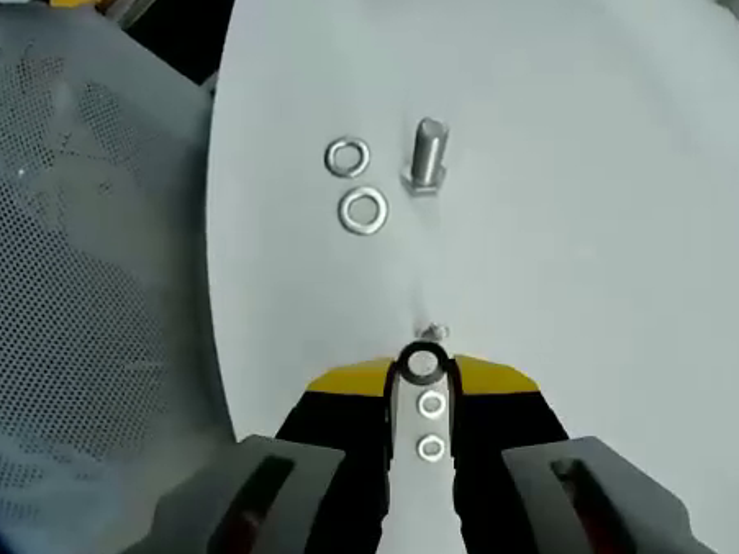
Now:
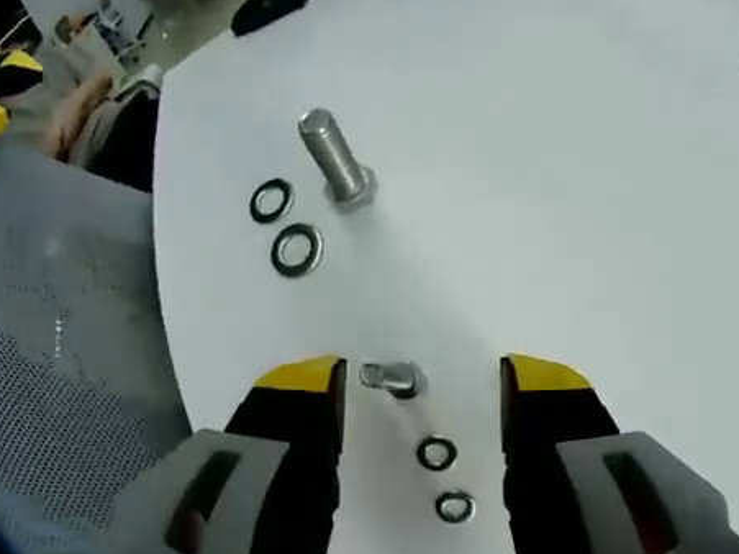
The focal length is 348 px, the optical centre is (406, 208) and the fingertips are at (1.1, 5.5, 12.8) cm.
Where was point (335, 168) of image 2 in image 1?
[425, 164]
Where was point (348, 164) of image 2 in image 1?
[435, 164]
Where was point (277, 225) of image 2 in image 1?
[347, 182]
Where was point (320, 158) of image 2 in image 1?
[418, 153]
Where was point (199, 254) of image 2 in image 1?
[259, 181]
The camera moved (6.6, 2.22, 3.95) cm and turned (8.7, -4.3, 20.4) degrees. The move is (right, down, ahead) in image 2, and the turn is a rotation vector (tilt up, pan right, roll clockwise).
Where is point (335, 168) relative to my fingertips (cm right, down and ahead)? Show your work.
Same point in image 1: (425, 164)
Lens distortion: small
Without the rotation = (425, 164) rotated by (-8.7, 4.3, -20.4) degrees = (443, 207)
Parallax in x = 443 - 335 = 108 px
Pixels from centre = 443 - 406 = 37 px
Depth = (focal length * move right - pixels from centre * move ahead) / parallax = (348 * 6.6 - 37 * 3.95) / 108 = (2296.8 - 146.15) / 108 = 2150.65 / 108 = 19.9 cm
Right of the camera = (x - centre x) * depth / focal length = (335 - 406) * 19.9 / 348 = -4.1 cm
Down from the camera = (y - centre y) * depth / focal length = (168 - 208) * 19.9 / 348 = -2.3 cm
Offset = (right, down, depth) - fingertips = (-4.1, -2.3, 19.9) - (1.1, 5.5, 12.8) = (-5.2, -7.8, 7.1) cm
If I closed now, would that point be between the fingertips? no
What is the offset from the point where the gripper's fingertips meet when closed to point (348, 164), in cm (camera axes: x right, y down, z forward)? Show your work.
Same point in image 1: (435, 164)
Lens distortion: small
Without the rotation = (435, 164) rotated by (-8.7, 4.3, -20.4) degrees = (453, 204)
Parallax in x = 453 - 348 = 105 px
Pixels from centre = 453 - 406 = 47 px
Depth = (focal length * move right - pixels from centre * move ahead) / parallax = (348 * 6.6 - 47 * 3.95) / 105 = (2296.8 - 185.65) / 105 = 2111.15 / 105 = 20.1 cm
Right of the camera = (x - centre x) * depth / focal length = (348 - 406) * 20.1 / 348 = -3.4 cm
Down from the camera = (y - centre y) * depth / focal length = (164 - 208) * 20.1 / 348 = -2.5 cm
Offset = (right, down, depth) - fingertips = (-3.4, -2.5, 20.1) - (1.1, 5.5, 12.8) = (-4.5, -8.0, 7.3) cm
If I closed now, would that point be between the fingertips? no
